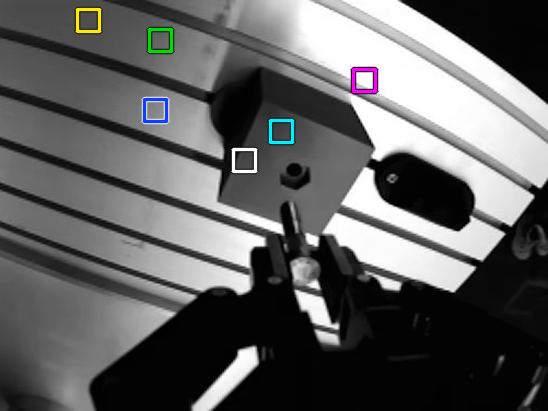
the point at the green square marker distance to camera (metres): 0.27
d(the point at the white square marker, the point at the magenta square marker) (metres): 0.11
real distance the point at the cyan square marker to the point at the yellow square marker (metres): 0.16
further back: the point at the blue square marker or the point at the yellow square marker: point at the blue square marker
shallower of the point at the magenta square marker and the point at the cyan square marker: point at the cyan square marker
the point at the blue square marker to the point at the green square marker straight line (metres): 0.06
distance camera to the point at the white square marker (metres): 0.25
